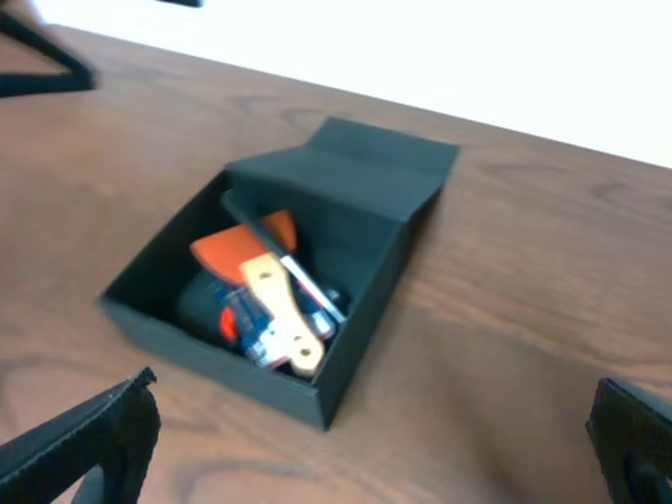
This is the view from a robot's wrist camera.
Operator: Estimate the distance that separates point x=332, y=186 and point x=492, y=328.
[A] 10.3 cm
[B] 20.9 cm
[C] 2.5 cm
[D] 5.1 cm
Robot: B
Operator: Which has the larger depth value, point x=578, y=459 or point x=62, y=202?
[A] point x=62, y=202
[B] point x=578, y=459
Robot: A
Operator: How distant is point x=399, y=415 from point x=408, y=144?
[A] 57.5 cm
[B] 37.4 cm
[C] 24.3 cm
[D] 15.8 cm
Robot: B
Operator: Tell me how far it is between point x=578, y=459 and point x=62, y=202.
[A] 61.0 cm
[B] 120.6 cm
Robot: A
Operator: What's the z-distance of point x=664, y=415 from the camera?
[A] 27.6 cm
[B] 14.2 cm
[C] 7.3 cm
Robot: C
